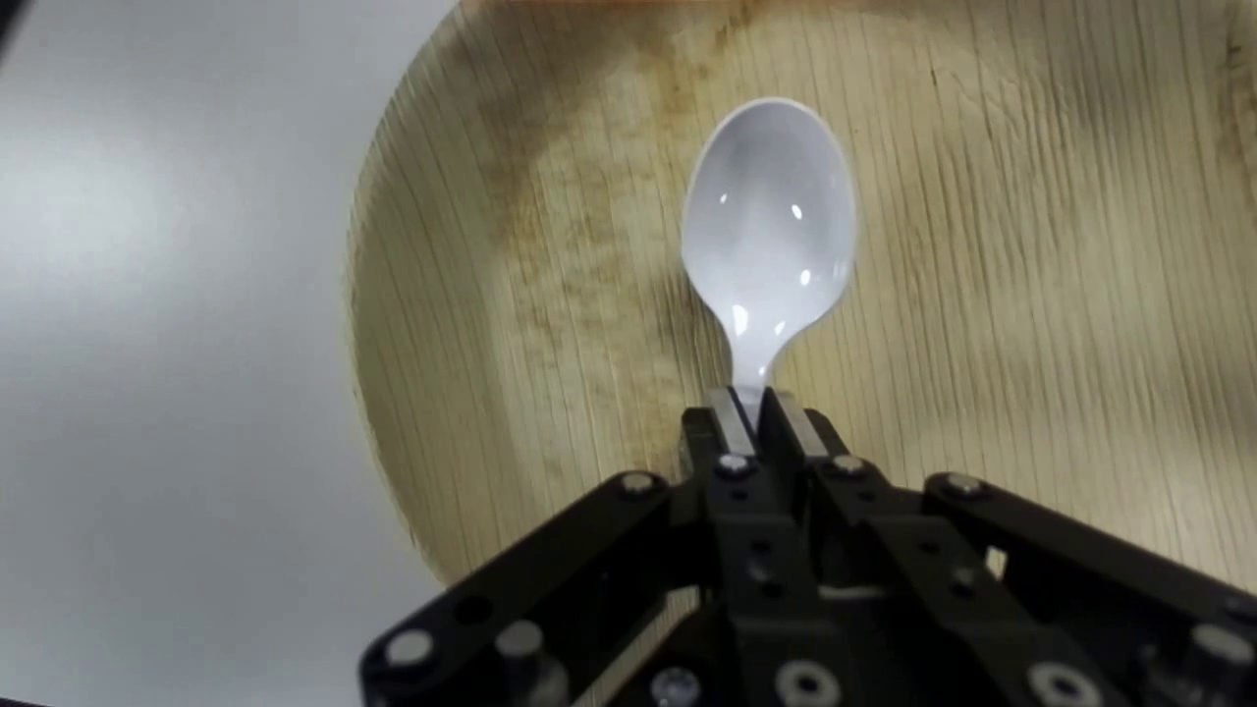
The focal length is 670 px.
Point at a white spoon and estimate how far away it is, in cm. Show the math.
Location: (772, 217)
Edges: (768, 98), (768, 375)
Apparent span = 375 - 98 = 277 px
True span ≈ 6.6 cm
Distance = focal length · true span / apparent span = 670 · 6.6 / 277 = 16.0 cm
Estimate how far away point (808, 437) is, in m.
0.138
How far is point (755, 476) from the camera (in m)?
0.121
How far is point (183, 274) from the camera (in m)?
0.240
